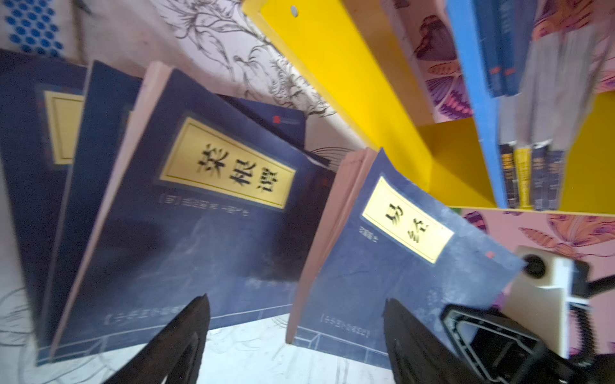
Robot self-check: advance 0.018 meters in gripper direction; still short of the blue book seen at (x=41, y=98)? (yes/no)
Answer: yes
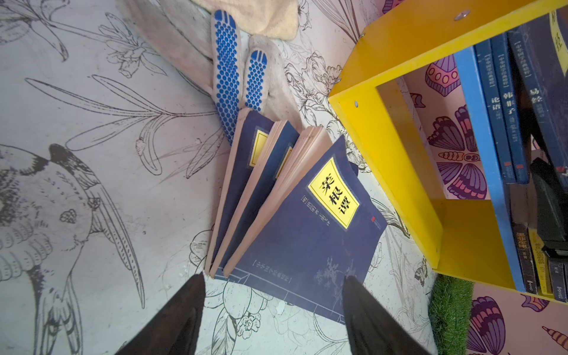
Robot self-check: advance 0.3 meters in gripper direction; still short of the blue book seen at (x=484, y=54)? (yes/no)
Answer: no
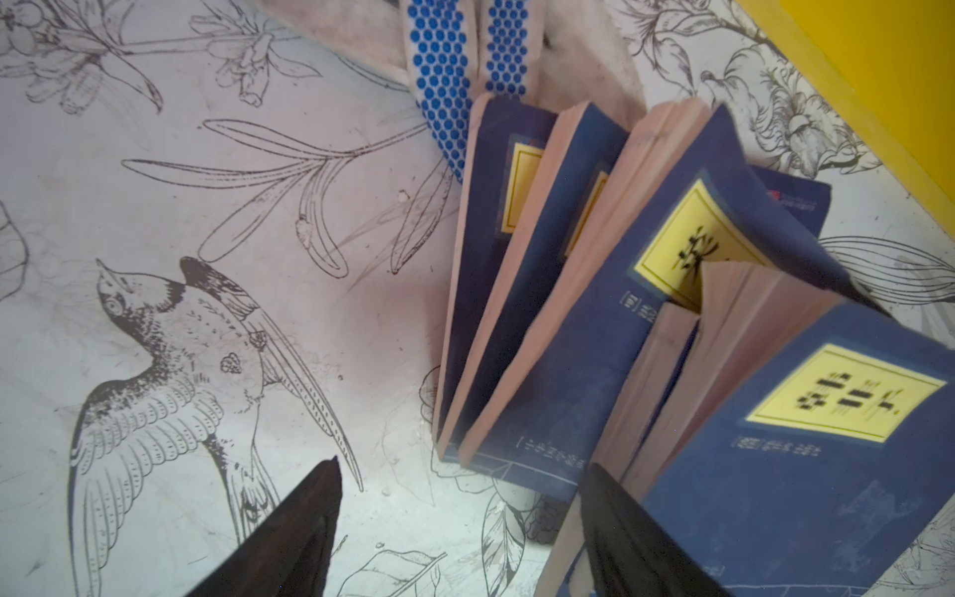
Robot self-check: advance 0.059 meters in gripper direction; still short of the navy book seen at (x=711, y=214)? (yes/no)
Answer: no
